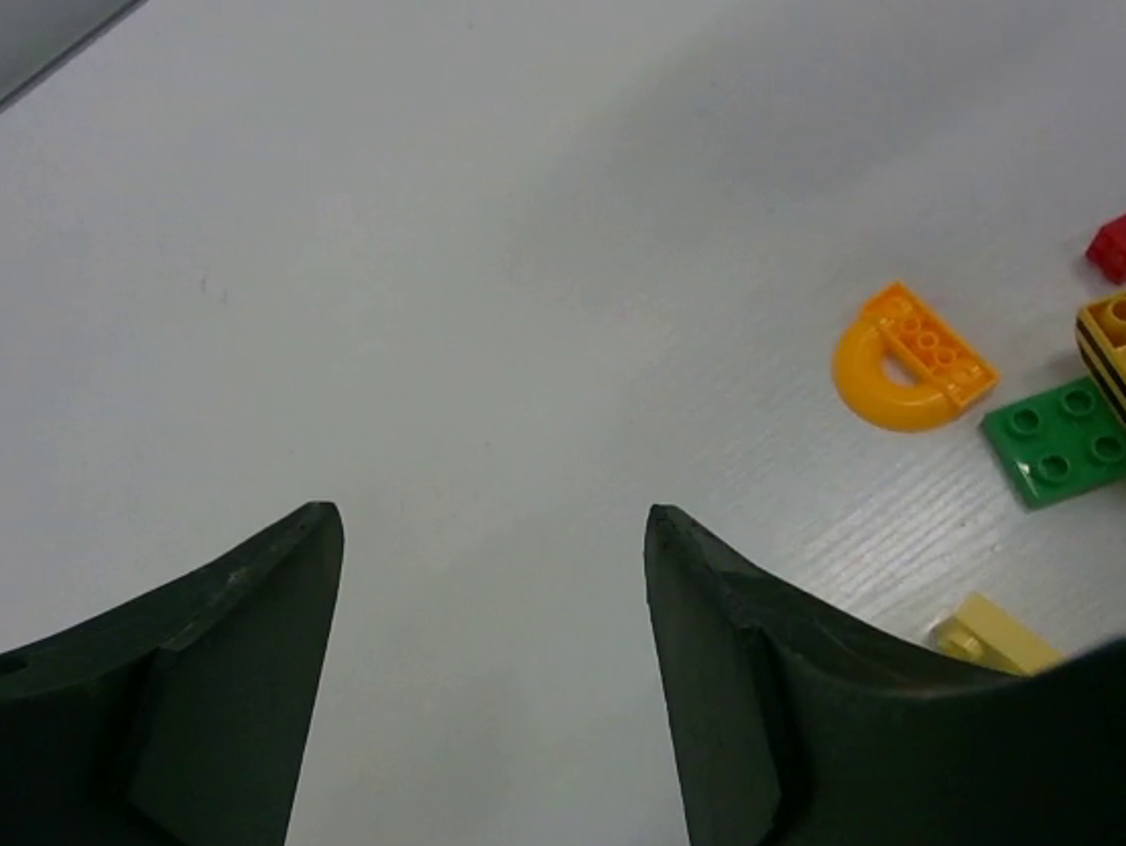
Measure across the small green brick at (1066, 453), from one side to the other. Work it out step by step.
Physical size ~ 3.2 cm
Opposite edges: (1043, 393), (1082, 491)
Size in pixels = sqrt((1082 - 1043)**2 + (491 - 393)**2) = 105 px
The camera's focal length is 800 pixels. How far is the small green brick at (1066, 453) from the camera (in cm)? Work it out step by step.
Distance = focal length * physical size / size in pixels = 800 * 3.2 / 105 = 24.4 cm
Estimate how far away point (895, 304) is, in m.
0.271
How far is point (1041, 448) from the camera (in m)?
0.243
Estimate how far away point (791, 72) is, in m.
0.326
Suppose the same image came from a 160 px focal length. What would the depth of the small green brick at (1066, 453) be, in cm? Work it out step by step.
Distance = focal length * physical size / size in pixels = 160 * 3.2 / 105 = 4.9 cm
